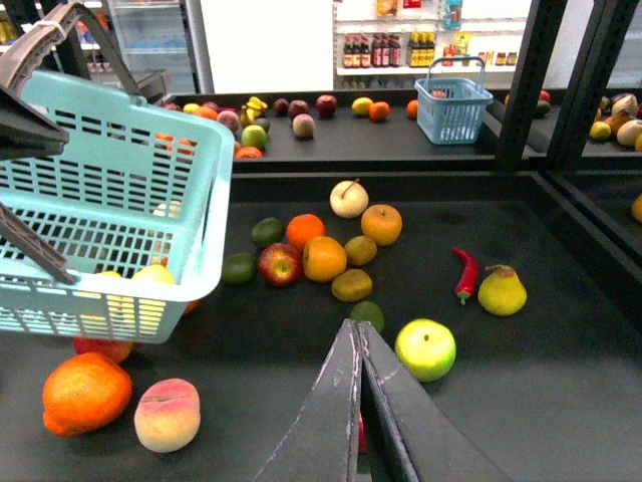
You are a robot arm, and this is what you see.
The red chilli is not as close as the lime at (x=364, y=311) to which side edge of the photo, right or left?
Left.
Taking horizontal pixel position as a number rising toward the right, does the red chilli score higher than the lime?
Yes.
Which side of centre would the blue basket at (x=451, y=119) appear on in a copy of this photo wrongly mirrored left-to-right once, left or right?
Left.
